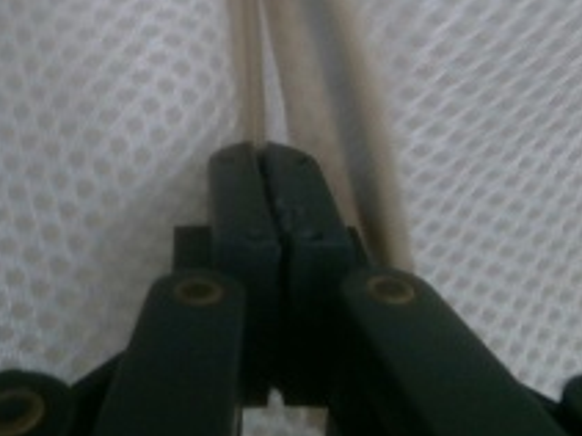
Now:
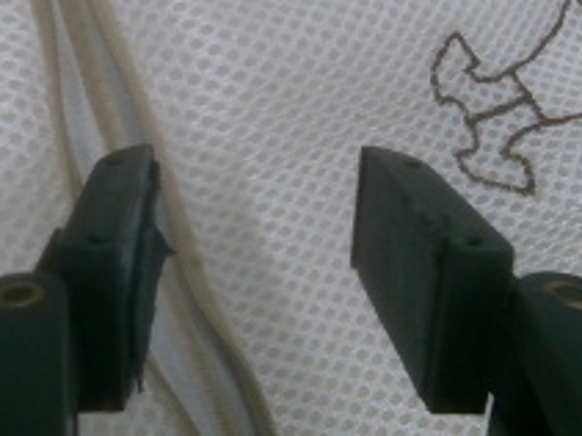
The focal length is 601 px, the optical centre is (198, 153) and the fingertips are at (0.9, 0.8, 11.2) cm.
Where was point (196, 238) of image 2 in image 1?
[411, 239]
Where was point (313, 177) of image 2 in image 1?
[564, 162]
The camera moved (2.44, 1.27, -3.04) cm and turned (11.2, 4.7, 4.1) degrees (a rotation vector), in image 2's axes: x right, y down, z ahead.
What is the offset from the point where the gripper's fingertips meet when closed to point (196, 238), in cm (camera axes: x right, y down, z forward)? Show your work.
In image 1: (411, 239)
Lens distortion: small
Corrected for the turn = (411, 239) rotated by (-11.2, -4.7, -4.1) degrees = (375, 346)
Disparity in x = 375 - 196 = 179 px
Pixels from centre = 375 - 198 = 177 px
Depth = (focal length * move right - pixels from centre * move ahead) / disparity = (601 * 2.44 - 177 * (-3.04)) / 179 = (1466.44 - (-538.08)) / 179 = 2004.52 / 179 = 11.2 cm
Right of the camera = (x - centre x) * depth / focal length = (196 - 198) * 11.2 / 601 = 0.0 cm
Down from the camera = (y - centre y) * depth / focal length = (238 - 153) * 11.2 / 601 = 1.6 cm
Offset = (right, down, depth) - fingertips = (0.0, 1.6, 11.2) - (0.9, 0.8, 11.2) = (-0.9, 0.8, 0.0) cm
Between the fingers? yes
